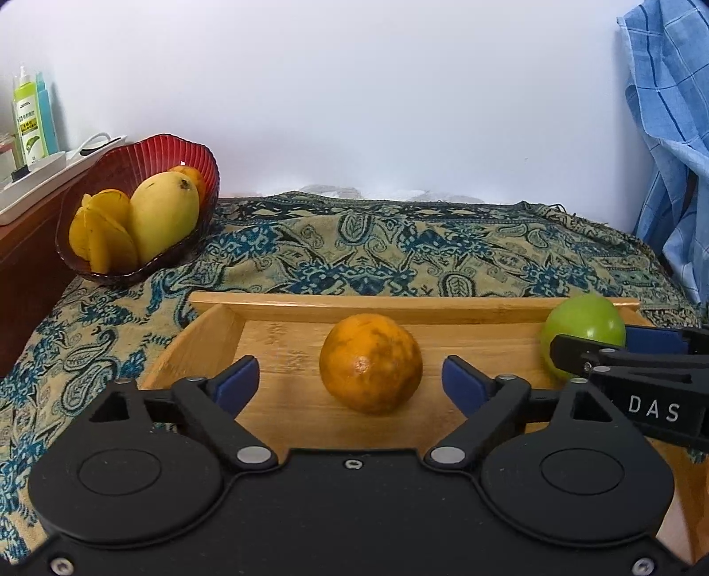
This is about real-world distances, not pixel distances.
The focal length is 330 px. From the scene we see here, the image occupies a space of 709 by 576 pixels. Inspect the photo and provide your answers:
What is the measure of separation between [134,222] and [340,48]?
1.182ft

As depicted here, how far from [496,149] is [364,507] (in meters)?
0.542

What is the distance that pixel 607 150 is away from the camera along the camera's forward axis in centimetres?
44.3

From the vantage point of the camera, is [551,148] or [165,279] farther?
[551,148]

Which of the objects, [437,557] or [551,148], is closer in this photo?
[437,557]

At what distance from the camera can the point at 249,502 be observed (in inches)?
1.82

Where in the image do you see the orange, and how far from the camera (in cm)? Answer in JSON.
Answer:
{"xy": [370, 362], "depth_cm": 14.9}

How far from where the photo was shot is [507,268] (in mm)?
304

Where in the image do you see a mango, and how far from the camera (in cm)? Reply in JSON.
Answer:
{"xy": [164, 215], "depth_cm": 27.3}

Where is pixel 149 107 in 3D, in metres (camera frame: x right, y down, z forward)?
(-0.345, -0.292, 0.428)

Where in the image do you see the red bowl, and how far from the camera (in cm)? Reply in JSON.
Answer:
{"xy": [133, 160], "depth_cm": 36.4}

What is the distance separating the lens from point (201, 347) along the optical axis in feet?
0.615

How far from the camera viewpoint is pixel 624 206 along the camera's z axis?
19.66 inches

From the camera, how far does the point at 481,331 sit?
0.220 m

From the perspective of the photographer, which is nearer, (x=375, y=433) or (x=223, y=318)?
(x=375, y=433)

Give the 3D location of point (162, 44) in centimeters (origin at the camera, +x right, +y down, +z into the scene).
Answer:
(-30.8, -37.9, 36.6)

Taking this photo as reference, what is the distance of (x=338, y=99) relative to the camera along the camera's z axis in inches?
17.28

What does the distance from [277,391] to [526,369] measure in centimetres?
16.0

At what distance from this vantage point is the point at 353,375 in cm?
14.9

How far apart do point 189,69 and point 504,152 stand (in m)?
0.526
